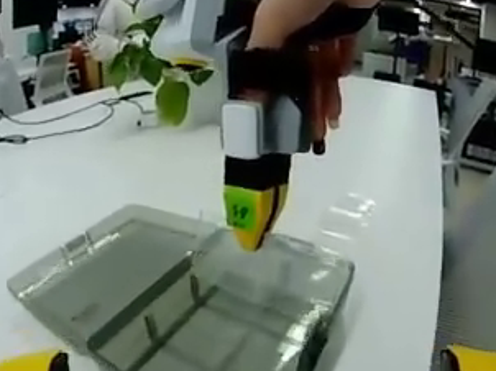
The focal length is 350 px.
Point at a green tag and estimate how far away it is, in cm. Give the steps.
Location: (240, 201)
Edge pixels: (240, 187), (240, 229)
Apparent span = 229 − 187 = 42 px
True span ≈ 2.6 cm
Distance from the camera = focal length × true span / apparent span = 350 × 2.6 / 42 = 21.7 cm
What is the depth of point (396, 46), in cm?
422.0
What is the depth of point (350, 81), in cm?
149.0
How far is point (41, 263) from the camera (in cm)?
25.6
